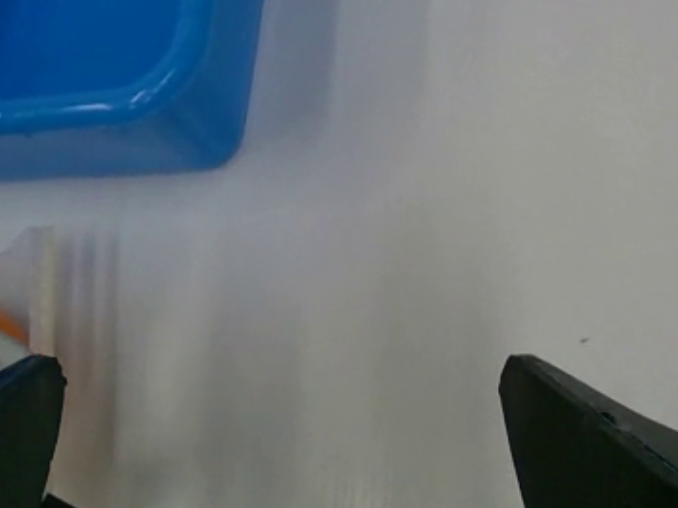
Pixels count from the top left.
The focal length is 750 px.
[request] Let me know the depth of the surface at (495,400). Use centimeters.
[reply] 36.9 cm.
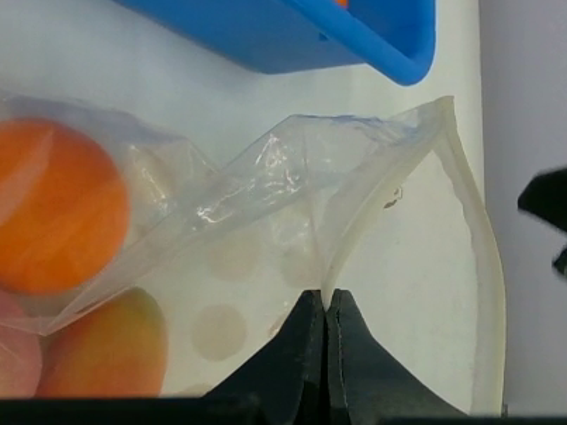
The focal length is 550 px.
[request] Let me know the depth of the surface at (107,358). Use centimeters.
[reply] 24.8 cm.
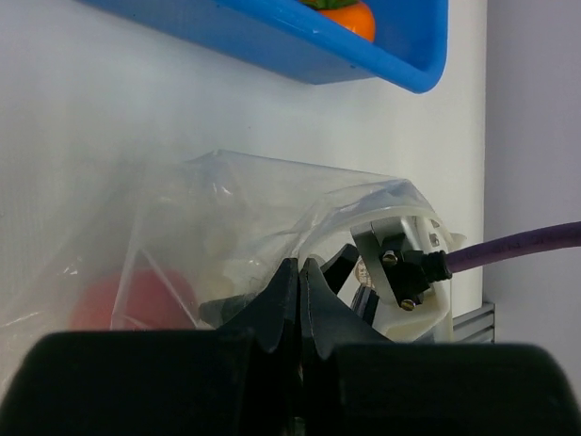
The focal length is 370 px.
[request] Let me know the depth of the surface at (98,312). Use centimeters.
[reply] 25.3 cm.
